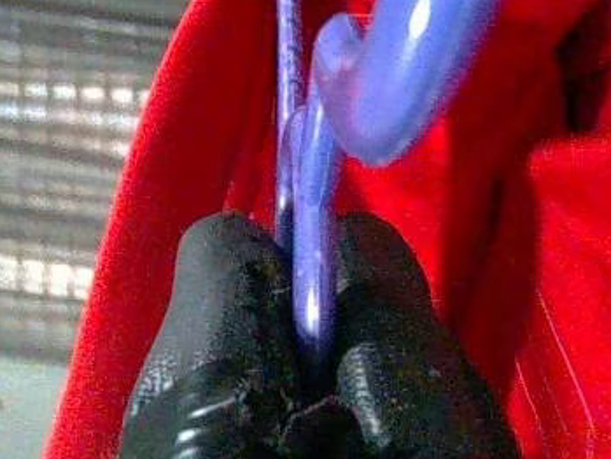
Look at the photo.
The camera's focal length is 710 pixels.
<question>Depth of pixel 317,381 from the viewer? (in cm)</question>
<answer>approximately 6.8 centimeters</answer>
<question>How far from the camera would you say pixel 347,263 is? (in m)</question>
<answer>approximately 0.076 meters</answer>
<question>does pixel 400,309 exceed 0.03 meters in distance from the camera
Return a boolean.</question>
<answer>true</answer>
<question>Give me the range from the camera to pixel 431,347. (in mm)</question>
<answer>approximately 68 millimeters</answer>
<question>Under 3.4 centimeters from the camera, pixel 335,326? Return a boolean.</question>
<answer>false</answer>
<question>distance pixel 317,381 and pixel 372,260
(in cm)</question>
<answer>approximately 1.5 centimeters</answer>
